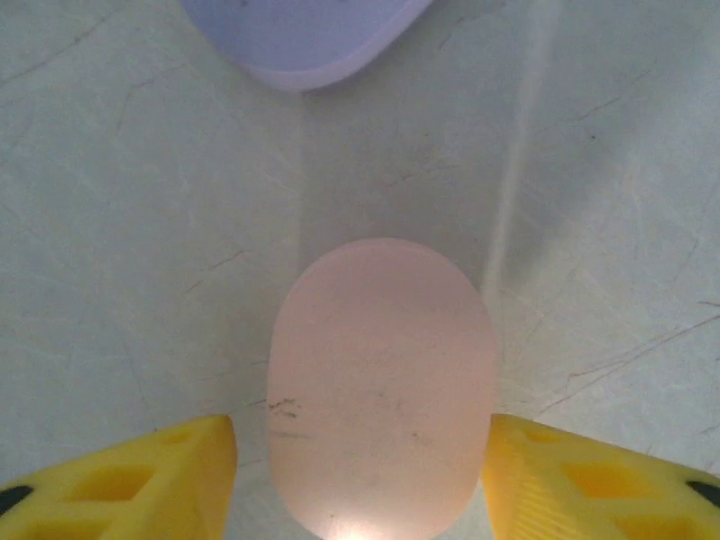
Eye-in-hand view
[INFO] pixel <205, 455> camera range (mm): 74
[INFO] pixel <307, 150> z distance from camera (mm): 95
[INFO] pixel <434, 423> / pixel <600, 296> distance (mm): 52
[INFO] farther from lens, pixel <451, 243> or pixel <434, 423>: pixel <451, 243>
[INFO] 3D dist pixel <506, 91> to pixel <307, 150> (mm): 43
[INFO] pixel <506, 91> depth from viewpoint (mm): 91
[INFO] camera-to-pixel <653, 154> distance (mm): 92
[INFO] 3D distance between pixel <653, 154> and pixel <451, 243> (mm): 46
